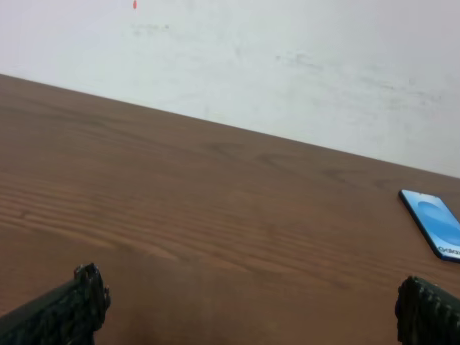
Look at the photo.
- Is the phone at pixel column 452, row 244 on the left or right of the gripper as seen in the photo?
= right
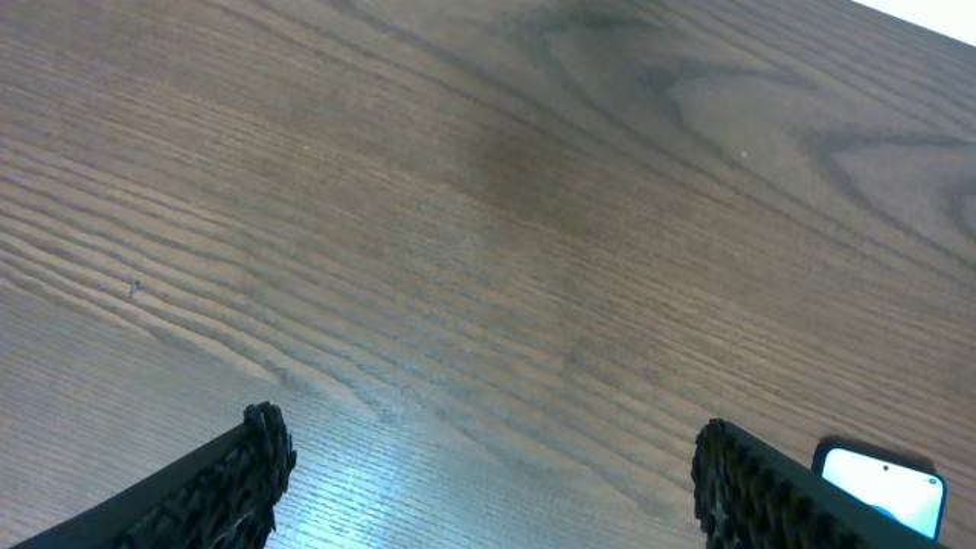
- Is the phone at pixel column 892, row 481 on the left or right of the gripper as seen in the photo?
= right
